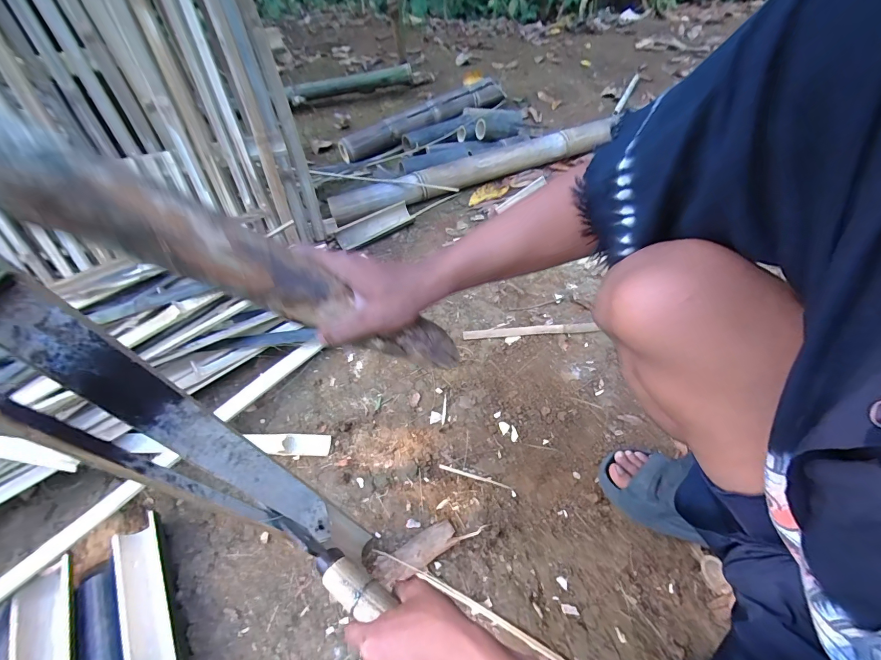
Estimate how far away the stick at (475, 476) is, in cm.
64.0
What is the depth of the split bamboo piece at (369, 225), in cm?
112.2
